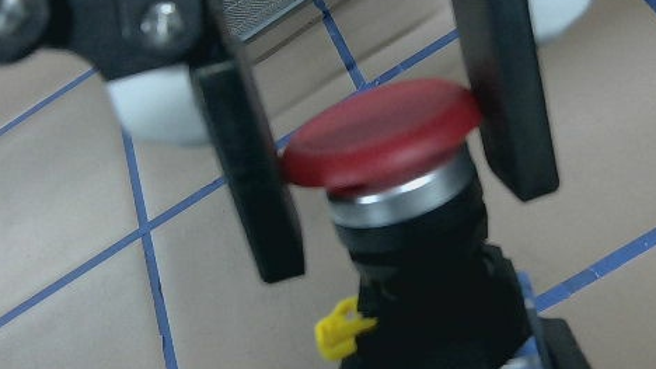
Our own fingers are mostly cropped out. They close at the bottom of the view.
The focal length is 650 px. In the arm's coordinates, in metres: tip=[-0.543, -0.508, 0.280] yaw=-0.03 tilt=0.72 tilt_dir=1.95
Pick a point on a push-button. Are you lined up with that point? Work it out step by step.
Push-button: at (380, 132)
Spot straight below the gripper: (456, 360)
Offset right in the picture ≈ 0.008 m (as if seen from straight overhead; perspective puts the point's pixel left of the landing spot)
Offset up in the picture ≈ 0.025 m
Picture right, in the arm's axes = (cos(yaw), sin(yaw)) = (cos(-0.03), sin(-0.03)) = (1.000, -0.030)
Picture up, in the arm's axes = (-sin(yaw), cos(yaw)) = (0.030, 1.000)
Move = offset right × picture right + offset up × picture up = 0.008 × (1.000, -0.030) + 0.025 × (0.030, 1.000) = (0.009, 0.025) m
New position = tip + move = (-0.543, -0.508) + (0.009, 0.025) = (-0.534, -0.483) m
Length of the move = √(0.009² + 0.025²) = 0.027 m
Lined up (within 0.02 m)? 0.027 ≥ 0.02, so no
